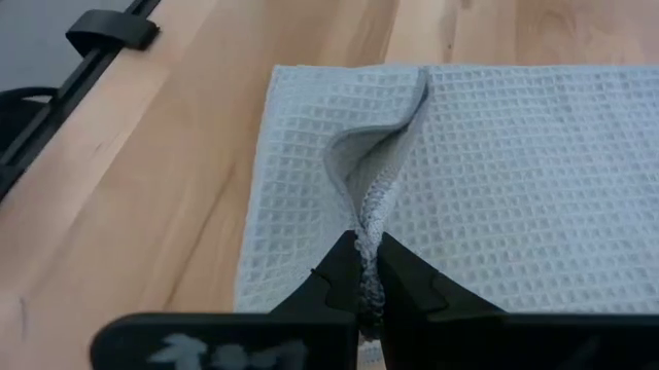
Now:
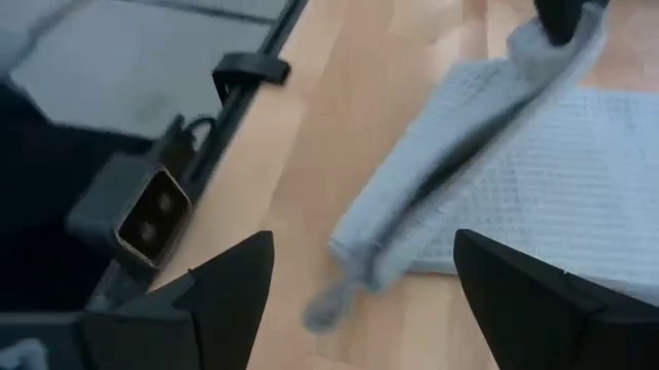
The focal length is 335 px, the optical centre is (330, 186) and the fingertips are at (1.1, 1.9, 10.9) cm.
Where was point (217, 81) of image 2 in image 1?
[73, 41]
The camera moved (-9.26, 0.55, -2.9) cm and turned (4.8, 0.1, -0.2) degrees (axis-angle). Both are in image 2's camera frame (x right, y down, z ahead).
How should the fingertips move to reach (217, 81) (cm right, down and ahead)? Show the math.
Same point in image 1: (73, 41)
Lens distortion: small
Without the rotation = (73, 41) rotated by (-4.8, -0.1, 0.2) degrees = (81, 72)
Shift in x = 81 − 217 = -136 px
Pixels from centre = 81 − 330 = -249 px
Depth = (focal length × move right − pixels from centre × move ahead) ÷ shift = (335 × (-9.26) − (-249) × (-2.9)) ÷ (-136) = (-3102.1 − 722.1) ÷ (-136) = -3824.2 ÷ (-136) = 28.1 cm
Right of the camera ≈ -9.6 cm
Down from the camera ≈ -8.9 cm
From the fingertips = (right, down, depth) − fingertips = (-9.6, -8.9, 28.1) − (1.1, 1.9, 10.9) = (-10.7, -10.8, 17.2) cm
Would closing now pinch that exact spot? no
